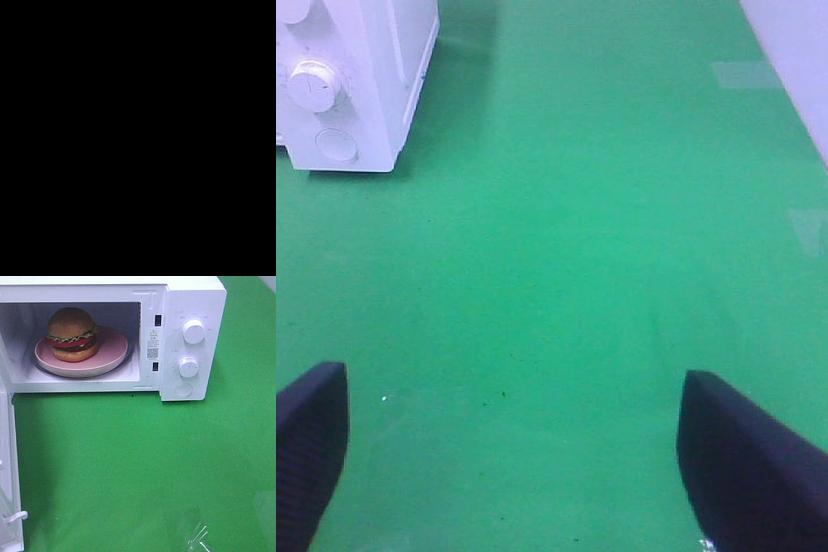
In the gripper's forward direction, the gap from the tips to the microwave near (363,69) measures 0.371 meters.
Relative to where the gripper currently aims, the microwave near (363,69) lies 0.113 meters to the left and 0.046 meters up.
